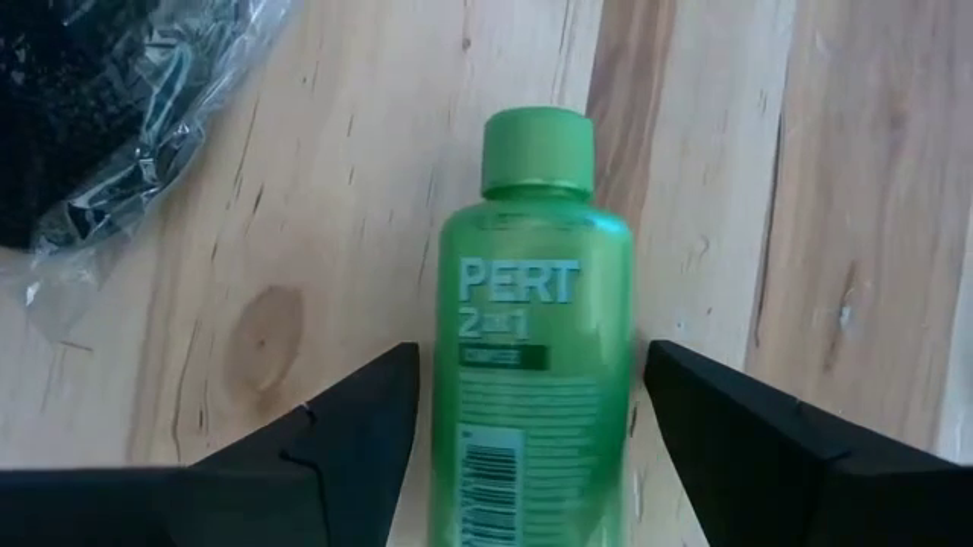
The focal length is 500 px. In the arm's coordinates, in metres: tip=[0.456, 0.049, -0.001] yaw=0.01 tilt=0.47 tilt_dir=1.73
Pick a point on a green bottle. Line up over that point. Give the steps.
Green bottle: pixel (535, 251)
Spot straight below the gripper: (544, 356)
Gap right in the image ≈ -0.002 m
Gap up in the image ≈ 0.019 m
Image right, in the arm's axes = (cos(yaw), sin(yaw)) = (cos(0.01), sin(0.01)) = (1.000, 0.010)
Image up, in the arm's axes = (-sin(yaw), cos(yaw)) = (-0.010, 1.000)
Move = gap right · image right + gap up · image up = -0.002 · (1.000, 0.010) + 0.019 · (-0.010, 1.000) = (-0.002, 0.019) m
New position = tip + move = (0.456, 0.049) + (-0.002, 0.019) = (0.454, 0.068) m
Distance to move = √((-0.002)² + 0.019²) = 0.019 m
Already lined up (within 0.02 m)? 0.019 < 0.02, so yes
